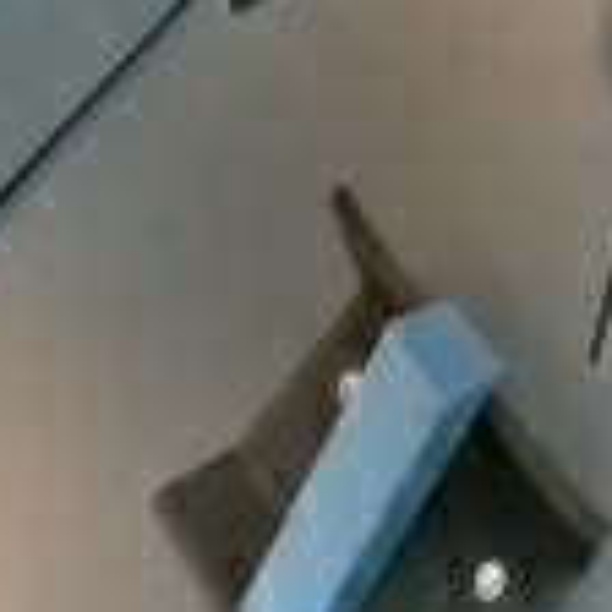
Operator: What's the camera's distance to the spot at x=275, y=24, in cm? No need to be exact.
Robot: About 39 cm.
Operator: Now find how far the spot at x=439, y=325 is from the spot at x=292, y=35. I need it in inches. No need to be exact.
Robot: Around 7 in, point to point.
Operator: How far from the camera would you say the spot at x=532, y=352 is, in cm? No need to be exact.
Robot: That's 33 cm.
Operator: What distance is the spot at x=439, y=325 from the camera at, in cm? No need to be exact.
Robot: The spot at x=439, y=325 sits about 26 cm away.
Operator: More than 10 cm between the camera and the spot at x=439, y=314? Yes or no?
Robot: Yes
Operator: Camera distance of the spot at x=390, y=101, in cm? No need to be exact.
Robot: It's roughly 37 cm from the lens.
